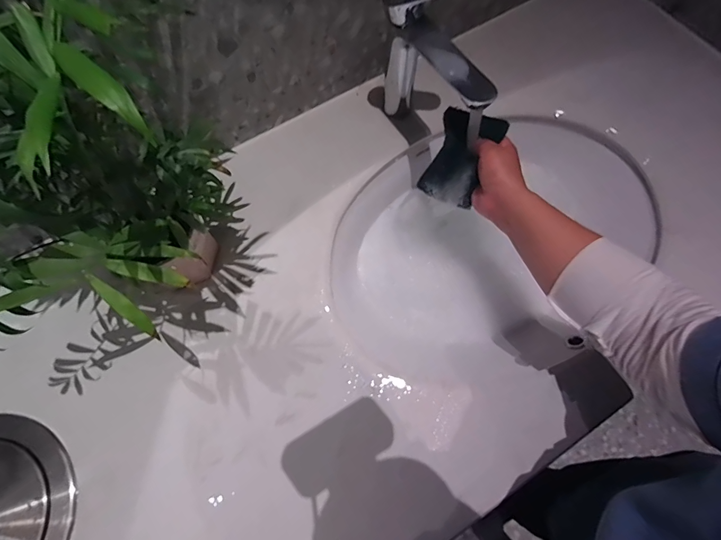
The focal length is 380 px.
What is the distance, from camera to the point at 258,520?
0.431m

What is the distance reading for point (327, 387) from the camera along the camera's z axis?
0.474 meters

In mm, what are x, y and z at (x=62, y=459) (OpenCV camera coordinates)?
(-360, 230, 457)

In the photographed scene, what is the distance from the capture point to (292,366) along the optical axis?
1.582ft

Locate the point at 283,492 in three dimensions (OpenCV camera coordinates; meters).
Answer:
(-0.089, 0.258, 0.438)

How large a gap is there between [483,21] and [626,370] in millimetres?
619

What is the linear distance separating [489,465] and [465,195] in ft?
1.103

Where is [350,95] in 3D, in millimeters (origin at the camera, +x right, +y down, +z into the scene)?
(-17, -294, 635)

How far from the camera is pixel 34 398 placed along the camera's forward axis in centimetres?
47.3

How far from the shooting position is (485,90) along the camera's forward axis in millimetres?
430

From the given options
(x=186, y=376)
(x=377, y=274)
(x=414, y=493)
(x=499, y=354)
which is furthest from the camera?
(x=377, y=274)

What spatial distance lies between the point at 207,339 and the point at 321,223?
0.224 meters

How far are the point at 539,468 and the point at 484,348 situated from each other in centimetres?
17.8

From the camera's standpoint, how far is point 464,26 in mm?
657

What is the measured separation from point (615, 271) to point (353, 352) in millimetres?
305

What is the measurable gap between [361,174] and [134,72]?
12.25 inches

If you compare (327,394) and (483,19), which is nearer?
(327,394)

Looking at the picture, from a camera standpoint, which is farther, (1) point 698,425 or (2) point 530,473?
(2) point 530,473

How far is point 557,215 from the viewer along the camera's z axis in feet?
1.385

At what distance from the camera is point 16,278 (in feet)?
0.969

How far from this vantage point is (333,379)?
0.477 metres

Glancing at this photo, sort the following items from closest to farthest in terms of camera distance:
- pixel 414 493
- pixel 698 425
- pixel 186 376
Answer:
1. pixel 698 425
2. pixel 414 493
3. pixel 186 376

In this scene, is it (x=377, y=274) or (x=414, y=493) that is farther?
(x=377, y=274)
